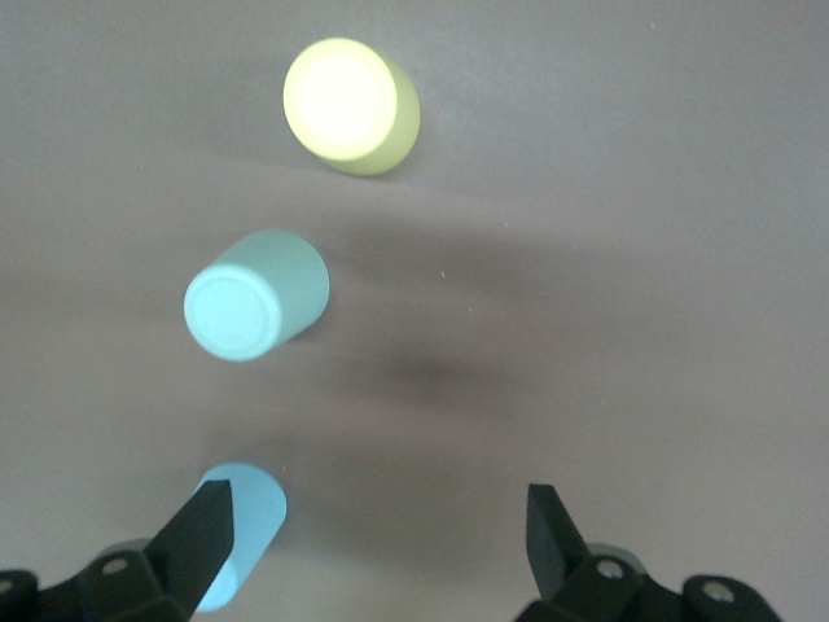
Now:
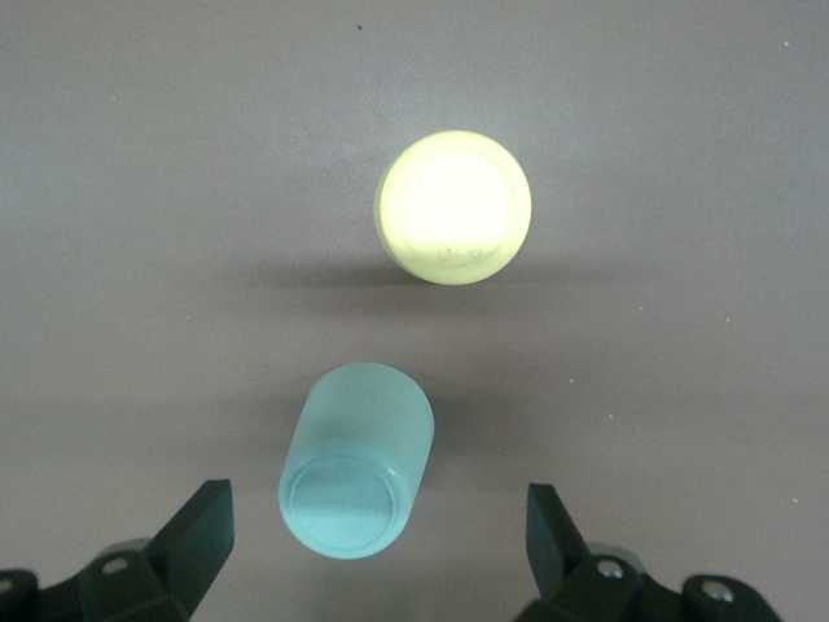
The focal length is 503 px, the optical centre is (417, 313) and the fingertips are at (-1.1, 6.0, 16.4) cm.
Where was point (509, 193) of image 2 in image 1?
[379, 93]
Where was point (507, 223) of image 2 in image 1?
[375, 117]
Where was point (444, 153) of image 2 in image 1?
[331, 54]
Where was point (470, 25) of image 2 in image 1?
out of view
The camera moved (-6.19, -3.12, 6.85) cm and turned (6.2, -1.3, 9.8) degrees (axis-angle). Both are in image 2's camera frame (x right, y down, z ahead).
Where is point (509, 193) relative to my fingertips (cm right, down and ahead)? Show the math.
Same point in image 1: (379, 93)
Lens distortion: small
Without the rotation = (379, 93) rotated by (-6.2, 1.3, -9.8) degrees = (361, 163)
Parallax in x = 361 − 509 = -148 px
Pixels from centre = 361 − 417 = -56 px
Depth = (focal length × move right − pixels from centre × move ahead) ÷ parallax = (503 × (-6.19) − (-56) × 6.85) ÷ (-148) = (-3113.57 − (-383.6)) ÷ (-148) = -2729.97 ÷ (-148) = 18.4 cm
Right of the camera = (x − centre x) × depth ÷ focal length = (509 − 417) × 18.4 ÷ 503 = 3.4 cm
Down from the camera = (y − centre y) × depth ÷ focal length = (193 − 313) × 18.4 ÷ 503 = -4.4 cm
From the fingertips = (right, down, depth) − fingertips = (3.4, -4.4, 18.4) − (-1.1, 6.0, 16.4) = (4.5, -10.4, 2.0) cm
If I closed now, would that point be between the fingertips? no
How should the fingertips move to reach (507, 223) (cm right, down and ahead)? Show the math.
Same point in image 1: (375, 117)
Lens distortion: small
Without the rotation = (375, 117) rotated by (-6.2, 1.3, -9.8) degrees = (361, 186)
Parallax in x = 361 − 507 = -146 px
Pixels from centre = 361 − 417 = -56 px
Depth = (focal length × move right − pixels from centre × move ahead) ÷ parallax = (503 × (-6.19) − (-56) × 6.85) ÷ (-146) = (-3113.57 − (-383.6)) ÷ (-146) = -2729.97 ÷ (-146) = 18.7 cm
Right of the camera = (x − centre x) × depth ÷ focal length = (507 − 417) × 18.7 ÷ 503 = 3.3 cm
Down from the camera = (y − centre y) × depth ÷ focal length = (223 − 313) × 18.7 ÷ 503 = -3.3 cm
From the fingertips = (right, down, depth) − fingertips = (3.3, -3.3, 18.7) − (-1.1, 6.0, 16.4) = (4.4, -9.3, 2.3) cm
If I closed now, would that point be between the fingertips? no
